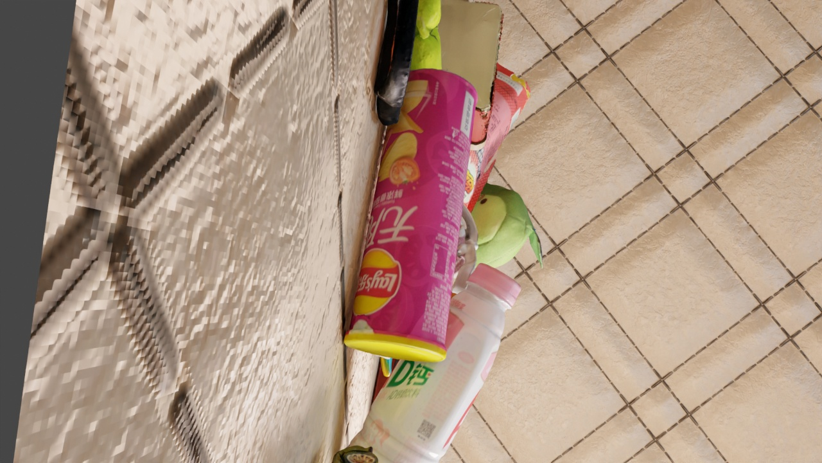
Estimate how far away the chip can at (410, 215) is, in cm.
44.0
